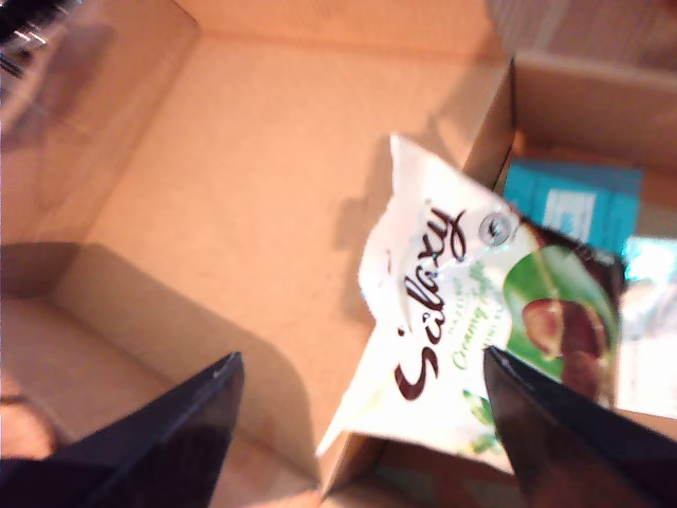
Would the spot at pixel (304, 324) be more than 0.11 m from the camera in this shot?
yes
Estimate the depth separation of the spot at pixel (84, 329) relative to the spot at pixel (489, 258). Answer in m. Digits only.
0.065
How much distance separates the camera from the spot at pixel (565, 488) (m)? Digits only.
0.092
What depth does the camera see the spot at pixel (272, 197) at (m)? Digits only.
0.235
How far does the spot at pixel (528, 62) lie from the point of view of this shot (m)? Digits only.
0.202
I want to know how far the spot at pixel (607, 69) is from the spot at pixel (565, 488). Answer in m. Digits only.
0.168
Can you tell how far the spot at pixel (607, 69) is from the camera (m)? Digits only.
0.192
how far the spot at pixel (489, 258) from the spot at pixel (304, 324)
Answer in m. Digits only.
0.083
